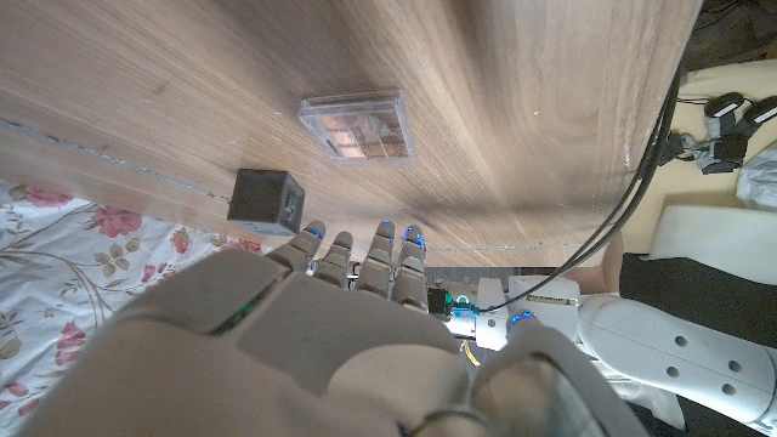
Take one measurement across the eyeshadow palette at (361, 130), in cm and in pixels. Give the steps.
Actual span ≈ 6.9 cm
Edges: (313, 134), (407, 127)
Span in pixels = √((407 − 313)² + (134 − 127)²) = 94 px
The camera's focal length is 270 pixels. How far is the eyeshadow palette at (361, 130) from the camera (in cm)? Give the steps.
Distance = focal length × actual span / span in pixels = 270 × 6.9 / 94 = 19.8 cm
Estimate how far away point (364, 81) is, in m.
0.16
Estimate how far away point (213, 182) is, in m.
0.33
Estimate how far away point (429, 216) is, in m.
0.38
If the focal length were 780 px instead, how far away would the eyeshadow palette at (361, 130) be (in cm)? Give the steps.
Distance = focal length × actual span / span in pixels = 780 × 6.9 / 94 = 57.3 cm
